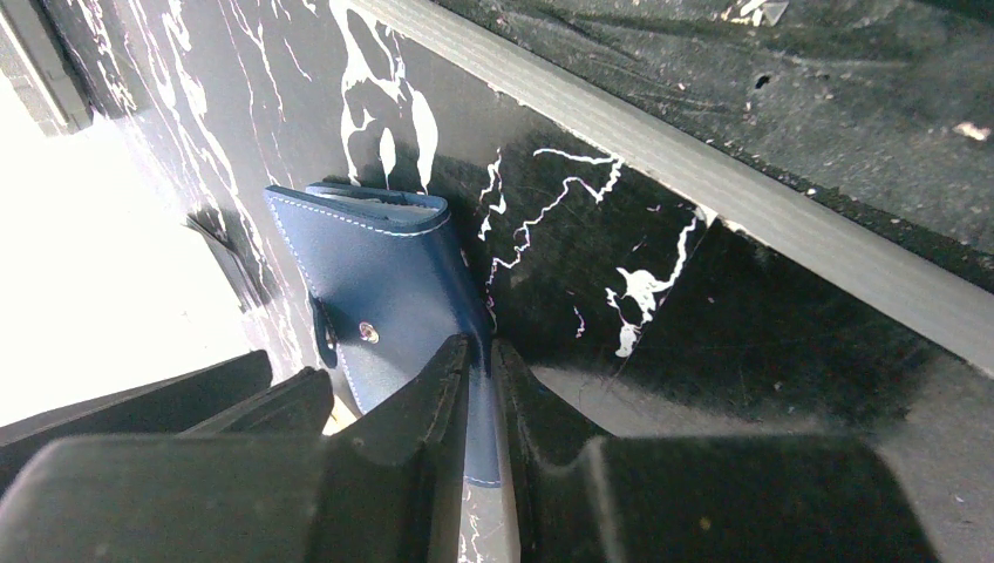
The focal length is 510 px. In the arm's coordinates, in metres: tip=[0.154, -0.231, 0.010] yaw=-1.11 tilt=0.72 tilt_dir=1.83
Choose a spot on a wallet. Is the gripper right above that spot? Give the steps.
Wallet: at (370, 237)
Where the gripper would land: (490, 337)
Offset right in the image ≈ -0.029 m
Offset up in the image ≈ 0.032 m
Image right, in the arm's axes = (cos(yaw), sin(yaw)) = (cos(-1.11), sin(-1.11)) = (0.445, -0.896)
Image up, in the arm's axes = (-sin(yaw), cos(yaw)) = (0.896, 0.445)
Move = offset right × image right + offset up × image up = -0.029 × (0.445, -0.896) + 0.032 × (0.896, 0.445) = (0.016, 0.040) m
Goal = tip + move = (0.154, -0.231) + (0.016, 0.040) = (0.170, -0.191) m
Length of the move = √(0.016² + 0.040²) = 0.043 m
Lined up (within 0.02 m)? 0.043 ≥ 0.02, so no
